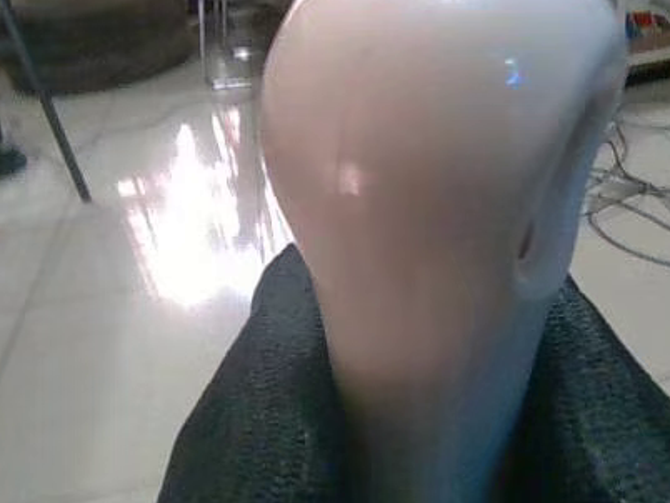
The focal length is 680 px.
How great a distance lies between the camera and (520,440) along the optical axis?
0.226ft

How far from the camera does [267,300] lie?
7.4cm

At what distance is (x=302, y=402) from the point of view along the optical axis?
64 mm

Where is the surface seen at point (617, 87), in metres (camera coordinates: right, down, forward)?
(0.027, -0.016, 0.065)

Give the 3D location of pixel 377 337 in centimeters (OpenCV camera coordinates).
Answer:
(0.4, 0.7, 5.8)

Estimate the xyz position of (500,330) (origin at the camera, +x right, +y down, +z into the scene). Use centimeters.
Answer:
(1.4, 0.7, 5.7)

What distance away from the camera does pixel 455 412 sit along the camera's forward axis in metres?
0.061

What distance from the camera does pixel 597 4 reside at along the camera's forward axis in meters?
0.063

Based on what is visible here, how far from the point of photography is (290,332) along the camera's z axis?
6.9 centimetres

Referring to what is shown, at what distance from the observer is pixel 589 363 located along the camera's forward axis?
0.218 ft

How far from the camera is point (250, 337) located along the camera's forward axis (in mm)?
73

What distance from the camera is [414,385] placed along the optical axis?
0.195ft
